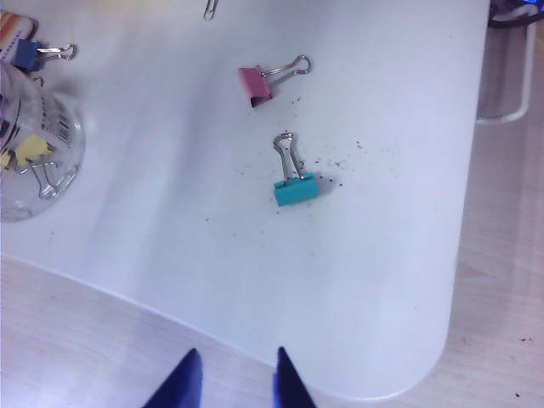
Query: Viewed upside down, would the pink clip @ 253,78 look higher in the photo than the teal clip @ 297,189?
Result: no
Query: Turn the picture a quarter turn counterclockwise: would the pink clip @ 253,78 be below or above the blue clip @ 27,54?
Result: above
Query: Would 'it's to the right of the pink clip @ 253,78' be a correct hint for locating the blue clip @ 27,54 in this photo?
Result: no
